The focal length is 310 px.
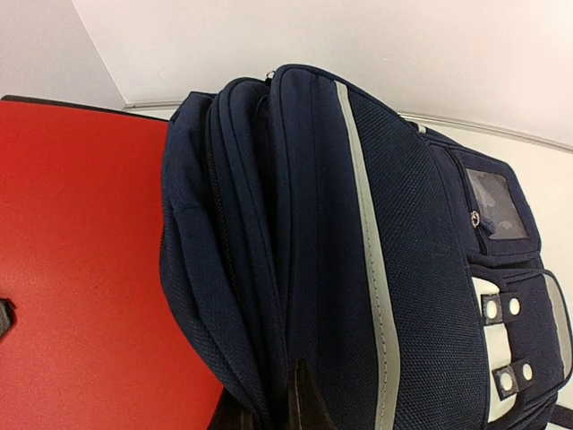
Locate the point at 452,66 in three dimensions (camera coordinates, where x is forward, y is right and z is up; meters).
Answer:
(0.413, 0.284, 0.245)

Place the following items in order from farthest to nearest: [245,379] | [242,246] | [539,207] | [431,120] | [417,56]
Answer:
[431,120]
[417,56]
[539,207]
[242,246]
[245,379]

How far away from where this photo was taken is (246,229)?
99mm

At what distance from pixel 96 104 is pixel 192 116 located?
0.67m

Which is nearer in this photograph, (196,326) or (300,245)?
(196,326)

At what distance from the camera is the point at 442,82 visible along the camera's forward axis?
1.461 feet

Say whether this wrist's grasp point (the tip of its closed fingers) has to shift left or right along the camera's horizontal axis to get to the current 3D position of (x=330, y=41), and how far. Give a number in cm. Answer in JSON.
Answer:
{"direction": "right", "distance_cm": 8.2}

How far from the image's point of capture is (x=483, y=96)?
1.420 ft

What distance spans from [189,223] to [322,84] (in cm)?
10.8

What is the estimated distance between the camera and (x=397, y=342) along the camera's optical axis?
0.400 feet

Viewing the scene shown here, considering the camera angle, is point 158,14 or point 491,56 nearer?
point 491,56

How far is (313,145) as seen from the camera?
0.453ft

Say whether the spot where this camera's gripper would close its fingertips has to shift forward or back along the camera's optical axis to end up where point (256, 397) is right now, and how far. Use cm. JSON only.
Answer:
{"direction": "back", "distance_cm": 2.6}

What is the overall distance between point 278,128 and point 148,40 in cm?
58.1

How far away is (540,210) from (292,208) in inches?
17.93

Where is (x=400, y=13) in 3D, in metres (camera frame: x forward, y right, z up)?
(0.373, 0.182, 0.304)

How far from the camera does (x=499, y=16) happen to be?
31.1 cm

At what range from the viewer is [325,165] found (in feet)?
0.45

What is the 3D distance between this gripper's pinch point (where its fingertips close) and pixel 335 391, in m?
0.03

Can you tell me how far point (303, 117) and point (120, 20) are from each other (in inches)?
23.68

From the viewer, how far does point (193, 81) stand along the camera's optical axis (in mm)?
597

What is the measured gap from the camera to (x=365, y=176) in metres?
0.14

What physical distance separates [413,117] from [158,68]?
530 mm

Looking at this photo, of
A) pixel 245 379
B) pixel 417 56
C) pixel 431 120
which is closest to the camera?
pixel 245 379

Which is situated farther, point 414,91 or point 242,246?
point 414,91

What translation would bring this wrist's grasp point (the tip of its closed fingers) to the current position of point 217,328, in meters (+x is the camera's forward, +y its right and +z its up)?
(-0.016, -0.019, 0.021)

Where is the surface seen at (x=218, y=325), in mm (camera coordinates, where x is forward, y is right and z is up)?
(79, -16, -30)
